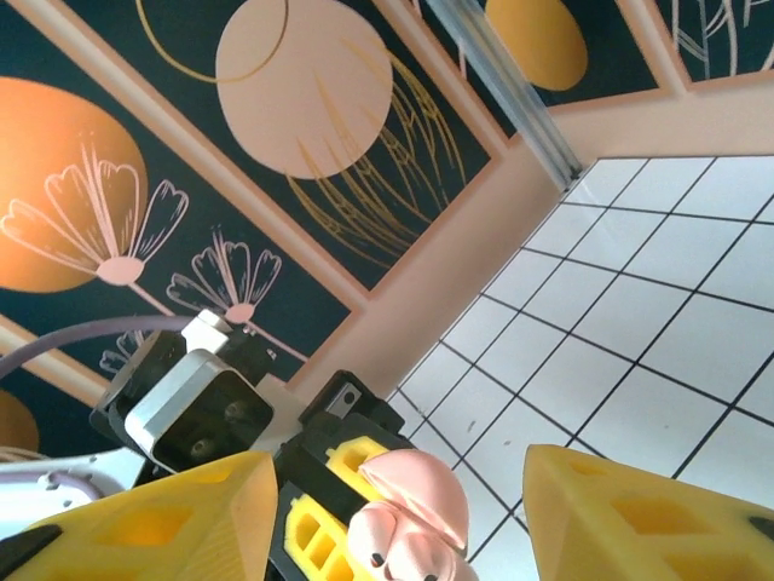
jaw alignment to the case near (x=417, y=490) ... right: 0.7cm and down: 4.3cm
TCP to the case near (x=417, y=490) along tool axis ... 3.3cm
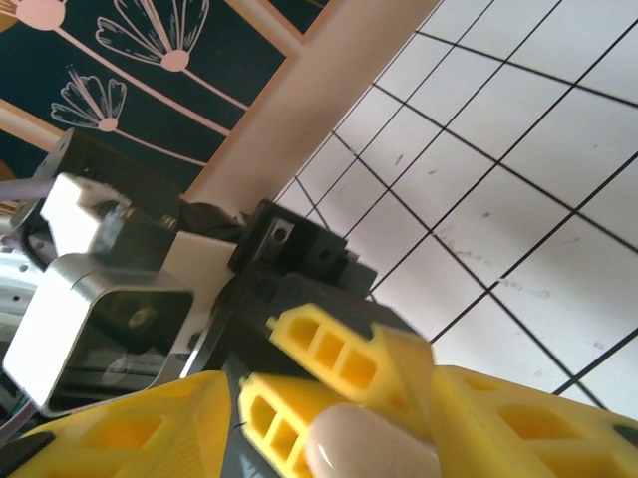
jaw alignment to the lid near (x=369, y=449) ... right: 0.9cm and down: 0.8cm
